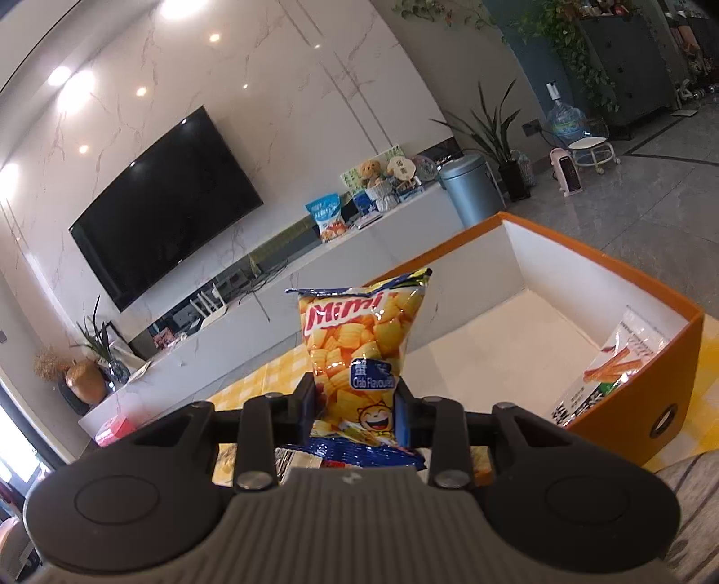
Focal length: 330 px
depth of the point at <572, 288>
Report lengths in cm.
Answer:
Approximately 27 cm
depth of the point at <266, 307>
Report lengths in cm.
Answer:
Approximately 175 cm
depth of the point at <163, 207>
Report lengths in cm.
Answer:
Approximately 165 cm
depth of the point at <557, 217>
Report lengths in cm.
Answer:
Approximately 134 cm
